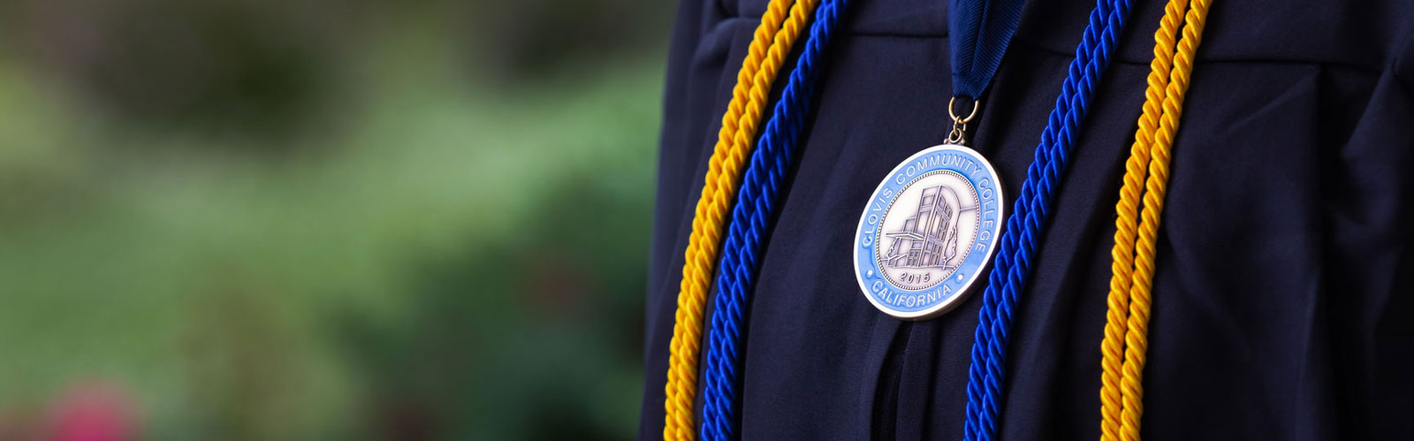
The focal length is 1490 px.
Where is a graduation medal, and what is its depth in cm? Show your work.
Location: (930, 229)
Edges: (890, 314), (977, 105)
Apparent size = sqrt((977 - 890)^2 + (314 - 105)^2) = 226 px
Physical size ≈ 8.0 cm
Distance = focal length * physical size / apparent size = 1490 * 8.0 / 226 = 52.7 cm
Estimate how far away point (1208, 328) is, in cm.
47.0
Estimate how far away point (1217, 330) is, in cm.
46.8
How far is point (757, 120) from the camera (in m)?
0.60
